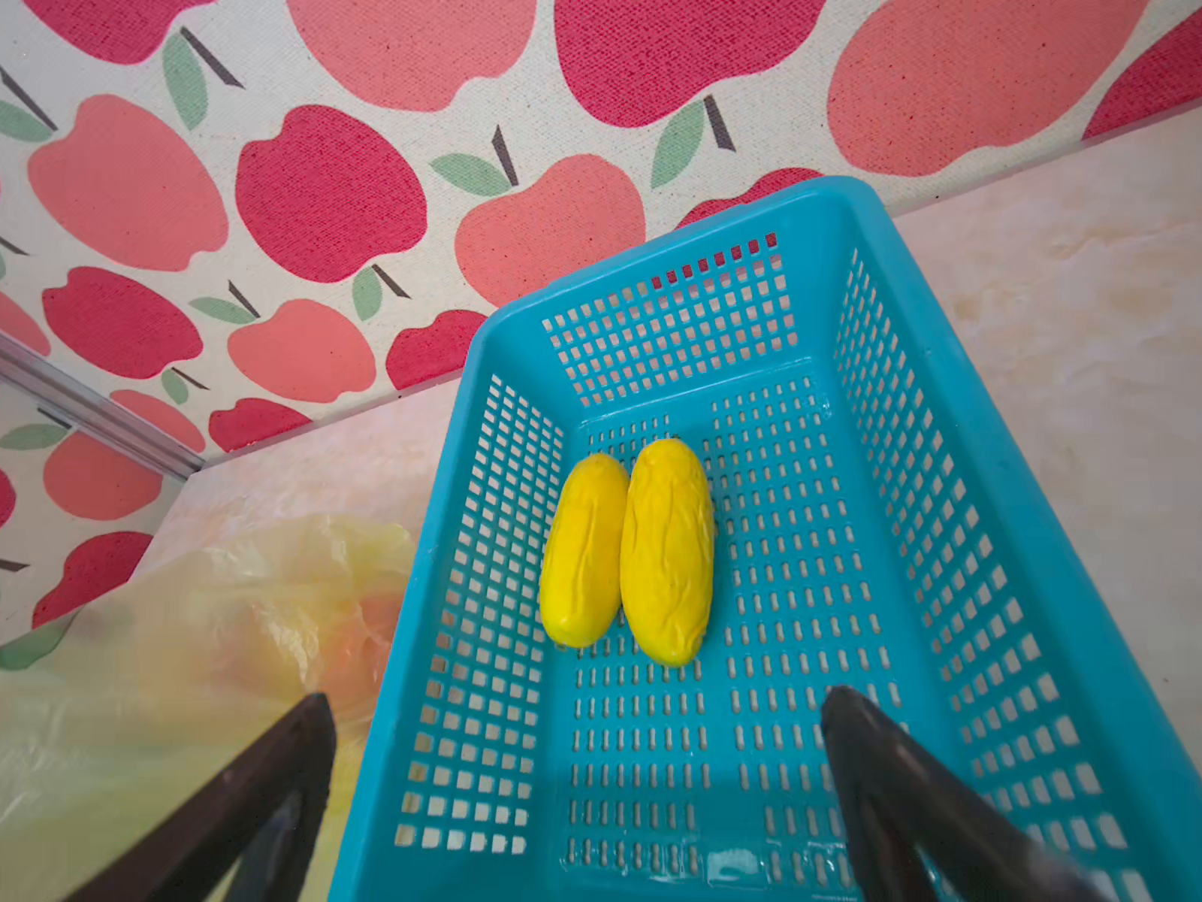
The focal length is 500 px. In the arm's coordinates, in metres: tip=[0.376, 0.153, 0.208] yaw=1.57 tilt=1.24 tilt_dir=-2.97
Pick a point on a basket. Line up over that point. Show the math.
Basket: at (563, 775)
Spot straight below the gripper: (771, 844)
Gap right in the picture ≈ -0.104 m
Gap up in the picture ≈ 0.032 m
Picture right, in the arm's axes = (cos(yaw), sin(yaw)) = (cos(1.57), sin(1.57)) = (0.001, 1.000)
Picture up, in the arm's axes = (-sin(yaw), cos(yaw)) = (-1.000, 0.001)
Move = gap right × picture right + gap up × picture up = -0.104 × (0.001, 1.000) + 0.032 × (-1.000, 0.001) = (-0.032, -0.104) m
Goal = tip + move = (0.376, 0.153) + (-0.032, -0.104) = (0.344, 0.049) m
Distance to move = √((-0.032)² + (-0.104)²) = 0.109 m
Lined up before the move (within 0.02 m)? 0.109 ≥ 0.02, so no
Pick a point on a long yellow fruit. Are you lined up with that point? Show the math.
Long yellow fruit: at (668, 540)
Spot straight below the gripper: (771, 844)
Gap right in the picture ≈ -0.016 m
Gap up in the picture ≈ 0.122 m
Picture right, in the arm's axes = (cos(yaw), sin(yaw)) = (cos(1.57), sin(1.57)) = (0.001, 1.000)
Picture up, in the arm's axes = (-sin(yaw), cos(yaw)) = (-1.000, 0.001)
Move = gap right × picture right + gap up × picture up = -0.016 × (0.001, 1.000) + 0.122 × (-1.000, 0.001) = (-0.122, -0.016) m
Goal = tip + move = (0.376, 0.153) + (-0.122, -0.016) = (0.254, 0.137) m
Distance to move = √((-0.122)² + (-0.016)²) = 0.123 m
Lined up (within 0.02 m)? 0.123 ≥ 0.02, so no
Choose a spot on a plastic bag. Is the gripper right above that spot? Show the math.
Plastic bag: at (12, 775)
Spot straight below the gripper: (771, 844)
Gap right in the picture ≈ -0.263 m
Gap up in the picture ≈ 0.014 m
Picture right, in the arm's axes = (cos(yaw), sin(yaw)) = (cos(1.57), sin(1.57)) = (0.001, 1.000)
Picture up, in the arm's axes = (-sin(yaw), cos(yaw)) = (-1.000, 0.001)
Move = gap right × picture right + gap up × picture up = -0.263 × (0.001, 1.000) + 0.014 × (-1.000, 0.001) = (-0.014, -0.263) m
Goal = tip + move = (0.376, 0.153) + (-0.014, -0.263) = (0.362, -0.110) m
Distance to move = √((-0.014)² + (-0.263)²) = 0.263 m
Lined up (within 0.02 m)? 0.263 ≥ 0.02, so no
